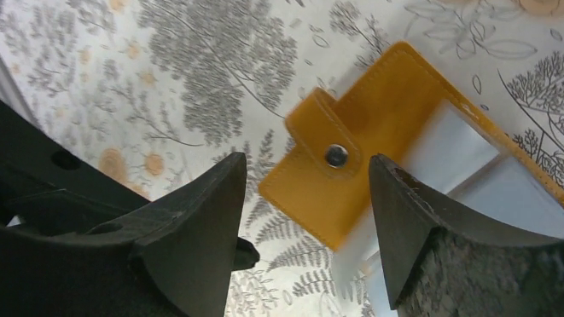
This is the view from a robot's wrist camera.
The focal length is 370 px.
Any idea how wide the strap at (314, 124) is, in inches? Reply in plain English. Width-wise, the strap at (314, 124) comes in at 0.8 in.
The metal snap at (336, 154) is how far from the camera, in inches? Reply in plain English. The z-distance from the camera to the metal snap at (336, 154) is 6.3 in.
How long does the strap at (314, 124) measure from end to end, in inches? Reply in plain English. At full length, the strap at (314, 124) measures close to 1.5 in.
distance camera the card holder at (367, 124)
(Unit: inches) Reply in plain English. The picture puts the card holder at (367, 124) at a depth of 6.4 in.
